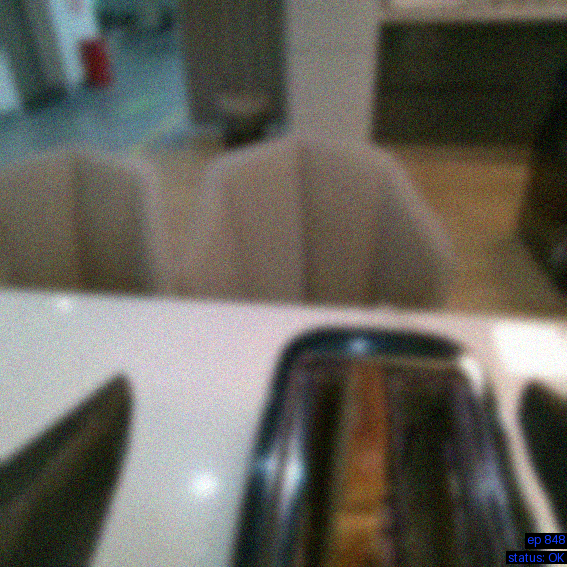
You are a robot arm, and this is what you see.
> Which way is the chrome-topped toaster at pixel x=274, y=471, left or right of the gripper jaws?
left
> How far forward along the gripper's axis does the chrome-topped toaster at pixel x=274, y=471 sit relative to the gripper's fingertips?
roughly 10.1 cm
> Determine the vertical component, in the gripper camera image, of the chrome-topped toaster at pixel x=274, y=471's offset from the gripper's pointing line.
15.1 cm down
